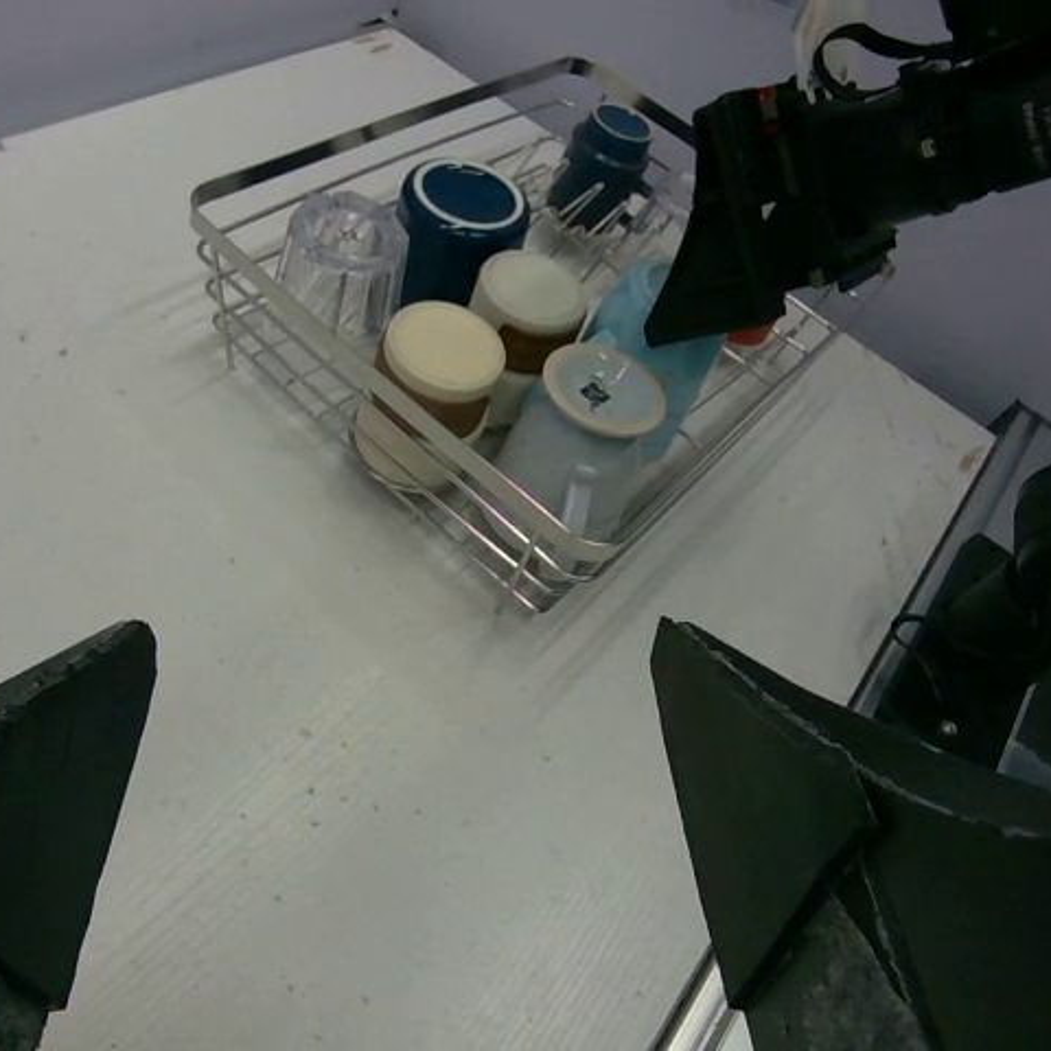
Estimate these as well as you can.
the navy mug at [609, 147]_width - 66 mm
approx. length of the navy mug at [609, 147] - 93 mm
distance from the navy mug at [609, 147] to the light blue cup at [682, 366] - 254 mm
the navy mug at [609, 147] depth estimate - 635 mm
